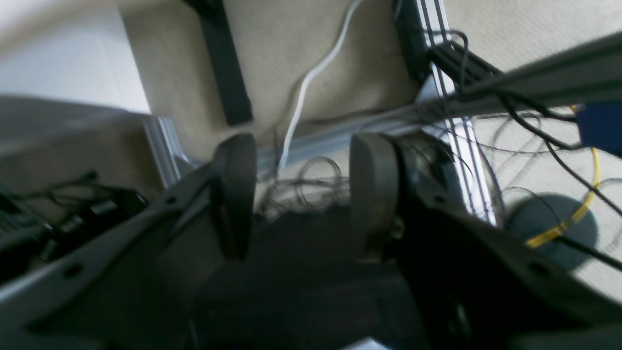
**Which lies at a shorter distance from the camera: the surface at (501, 96) or the aluminium frame rail at (461, 151)? Reply in plain English.**
Between the surface at (501, 96) and the aluminium frame rail at (461, 151), the one more in the foreground is the surface at (501, 96).

**Which lies at a shorter distance from the camera: the surface at (422, 27) or the surface at (127, 339)? Reply in plain English.**
Between the surface at (422, 27) and the surface at (127, 339), the one more in the foreground is the surface at (127, 339).

**Which lies at a shorter distance from the camera: the surface at (422, 129) or the surface at (495, 249)? Reply in plain English.**
Between the surface at (422, 129) and the surface at (495, 249), the one more in the foreground is the surface at (495, 249).

**Which lies at a shorter distance from the camera: the surface at (607, 11) or the surface at (621, 119)? Reply in plain English.**
Between the surface at (607, 11) and the surface at (621, 119), the one more in the foreground is the surface at (621, 119).

